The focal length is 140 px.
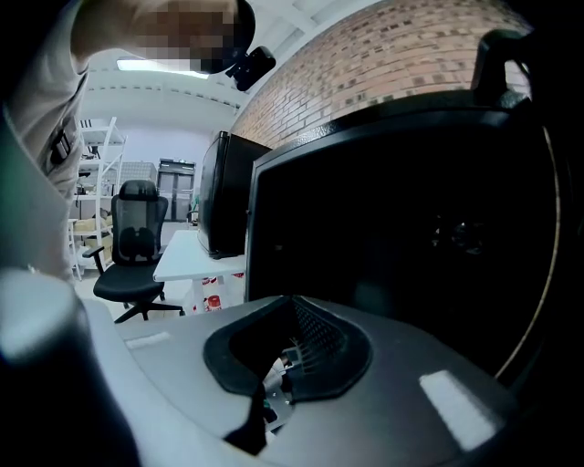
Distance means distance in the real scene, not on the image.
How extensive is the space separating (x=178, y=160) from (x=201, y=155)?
3.513ft

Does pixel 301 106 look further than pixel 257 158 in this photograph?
Yes

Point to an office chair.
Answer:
[138, 246]

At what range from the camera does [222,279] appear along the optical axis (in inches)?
19.23

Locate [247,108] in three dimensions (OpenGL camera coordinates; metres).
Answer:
(-0.606, 1.646, -1.467)

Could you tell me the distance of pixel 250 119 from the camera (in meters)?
1.321

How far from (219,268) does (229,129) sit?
9.603ft

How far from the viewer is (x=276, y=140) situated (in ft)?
2.839

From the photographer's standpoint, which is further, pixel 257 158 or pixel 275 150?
pixel 257 158

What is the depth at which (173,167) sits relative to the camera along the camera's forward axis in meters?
4.652

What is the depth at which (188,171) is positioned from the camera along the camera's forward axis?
504.7 centimetres

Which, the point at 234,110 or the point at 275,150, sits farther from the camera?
the point at 234,110

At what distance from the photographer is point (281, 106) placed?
830 mm

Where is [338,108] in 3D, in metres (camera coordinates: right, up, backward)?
(0.209, 0.537, -0.483)

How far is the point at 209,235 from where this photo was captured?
450mm

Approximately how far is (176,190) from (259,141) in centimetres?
624.8

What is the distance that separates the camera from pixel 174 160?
4512 millimetres

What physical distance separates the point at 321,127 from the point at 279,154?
0.079 metres
